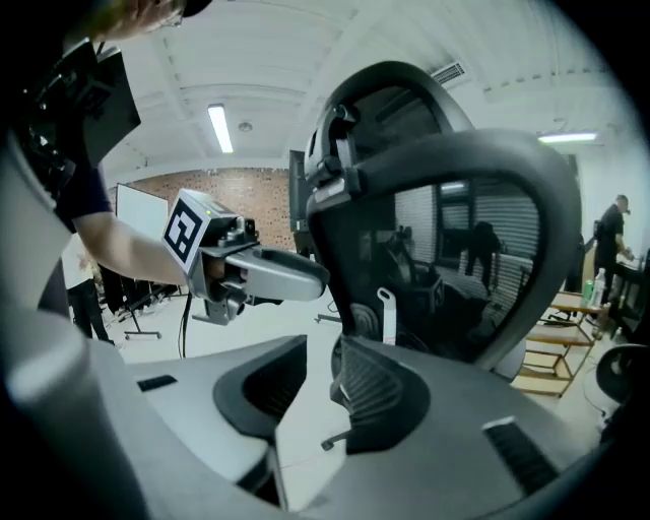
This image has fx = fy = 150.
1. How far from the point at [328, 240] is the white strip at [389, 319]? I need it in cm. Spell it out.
Twenty-six centimetres
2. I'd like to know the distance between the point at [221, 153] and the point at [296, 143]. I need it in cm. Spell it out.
One hundred sixty-one centimetres
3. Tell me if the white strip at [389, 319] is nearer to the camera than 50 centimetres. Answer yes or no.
Yes
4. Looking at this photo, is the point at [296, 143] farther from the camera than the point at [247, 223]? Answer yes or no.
Yes
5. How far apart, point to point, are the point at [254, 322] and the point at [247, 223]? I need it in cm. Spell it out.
One hundred eighty-five centimetres
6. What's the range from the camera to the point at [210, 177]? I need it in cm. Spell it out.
Two hundred fifty-six centimetres
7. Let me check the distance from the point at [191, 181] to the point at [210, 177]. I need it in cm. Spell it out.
Forty-three centimetres
